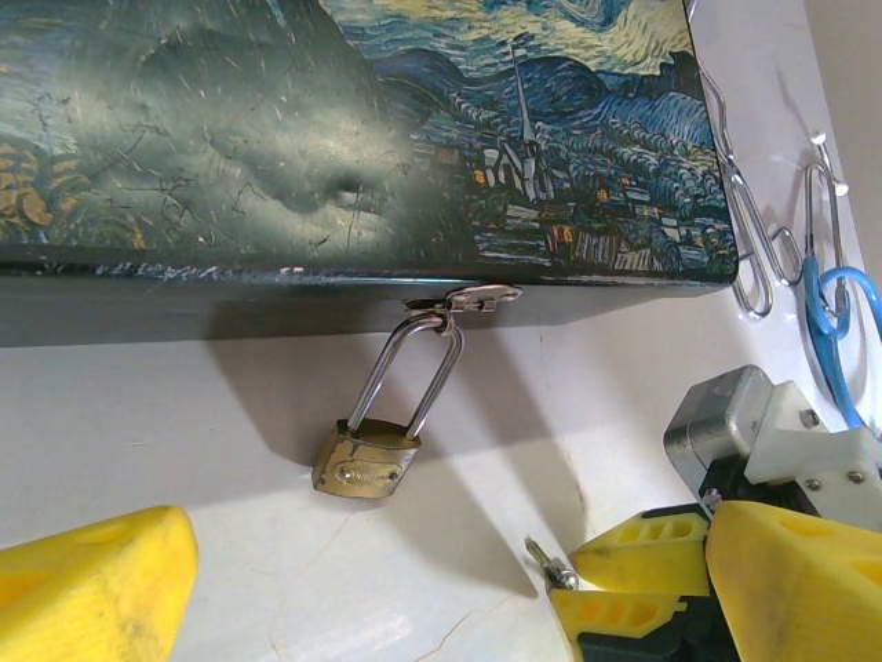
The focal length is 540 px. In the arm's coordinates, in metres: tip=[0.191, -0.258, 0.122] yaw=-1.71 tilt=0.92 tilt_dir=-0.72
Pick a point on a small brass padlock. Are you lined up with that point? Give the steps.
Small brass padlock: at (365, 462)
Where the gripper would land, going straight down: (265, 503)
Offset right in the image ~ 0.025 m
Offset up in the image ~ 0.013 m
Image right, in the arm's axes = (cos(yaw), sin(yaw)) = (cos(-1.71), sin(-1.71)) = (-0.139, -0.990)
Image up, in the arm's axes = (-sin(yaw), cos(yaw)) = (0.990, -0.139)
Move = offset right * image right + offset up * image up = 0.025 * (-0.139, -0.990) + 0.013 * (0.990, -0.139) = (0.009, -0.027) m
Goal = tip + move = (0.191, -0.258) + (0.009, -0.027) = (0.200, -0.285) m
Length of the move = sqrt(0.009**2 + (-0.027)**2) = 0.028 m
Lined up (within 0.02 m)? 0.028 >= 0.02, so no
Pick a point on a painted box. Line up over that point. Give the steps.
Painted box: at (346, 124)
Where the gripper would land, going straight down: (265, 503)
Offset right in the image ~ -0.016 m (as if seen from straight overhead; perspective puts the point's pixel right of the landing spot)
Offset up in the image ~ 0.084 m
Image right, in the arm's axes = (cos(yaw), sin(yaw)) = (cos(-1.71), sin(-1.71)) = (-0.139, -0.990)
Image up, in the arm's axes = (-sin(yaw), cos(yaw)) = (0.990, -0.139)
Move = offset right * image right + offset up * image up = -0.016 * (-0.139, -0.990) + 0.084 * (0.990, -0.139) = (0.085, 0.004) m
Goal = tip + move = (0.191, -0.258) + (0.085, 0.004) = (0.276, -0.254) m
Length of the move = sqrt(0.085**2 + 0.004**2) = 0.085 m
Already lined up (within 0.02 m)? 0.085 >= 0.02, so no
